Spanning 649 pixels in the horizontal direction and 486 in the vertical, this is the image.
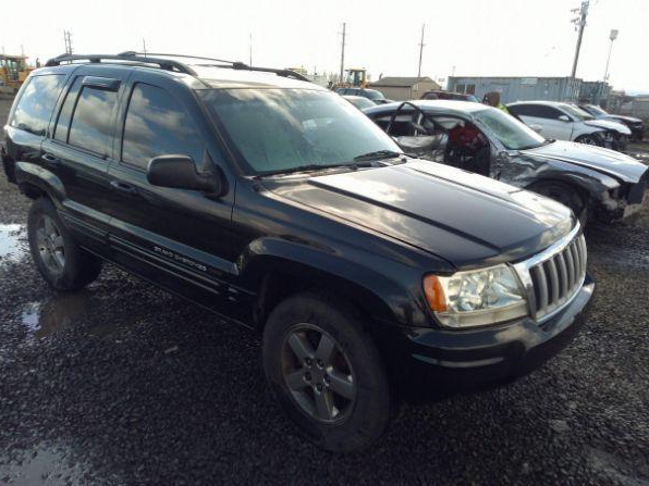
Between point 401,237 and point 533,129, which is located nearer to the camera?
point 401,237

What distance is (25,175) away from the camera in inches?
164

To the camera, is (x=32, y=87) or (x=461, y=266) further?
(x=32, y=87)

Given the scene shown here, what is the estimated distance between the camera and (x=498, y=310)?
2.10m

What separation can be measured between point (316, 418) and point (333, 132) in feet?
6.14

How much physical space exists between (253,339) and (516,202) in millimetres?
2012

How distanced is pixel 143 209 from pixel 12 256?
9.63ft

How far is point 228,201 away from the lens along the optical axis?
8.60 feet

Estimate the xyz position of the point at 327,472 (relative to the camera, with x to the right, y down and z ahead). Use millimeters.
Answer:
(13, 1107, 2335)

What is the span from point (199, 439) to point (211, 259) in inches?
38.0

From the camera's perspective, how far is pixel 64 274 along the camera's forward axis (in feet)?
13.3

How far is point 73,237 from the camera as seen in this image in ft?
12.7

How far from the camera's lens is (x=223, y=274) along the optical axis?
8.90ft

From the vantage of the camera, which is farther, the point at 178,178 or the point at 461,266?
the point at 178,178

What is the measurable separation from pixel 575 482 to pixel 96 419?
97.4 inches

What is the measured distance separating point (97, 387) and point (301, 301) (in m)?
1.51

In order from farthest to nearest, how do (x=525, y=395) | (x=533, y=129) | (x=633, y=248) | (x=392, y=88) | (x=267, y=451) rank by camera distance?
(x=392, y=88) > (x=533, y=129) > (x=633, y=248) > (x=525, y=395) > (x=267, y=451)

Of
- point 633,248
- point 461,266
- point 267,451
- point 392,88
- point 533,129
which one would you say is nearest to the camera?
point 461,266

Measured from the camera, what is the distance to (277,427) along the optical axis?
263cm

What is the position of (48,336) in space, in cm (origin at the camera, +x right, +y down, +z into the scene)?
(-201, 68, 350)

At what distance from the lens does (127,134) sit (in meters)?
3.20

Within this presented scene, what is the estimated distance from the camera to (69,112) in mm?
3740

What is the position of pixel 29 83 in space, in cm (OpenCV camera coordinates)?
(-268, -146, 438)
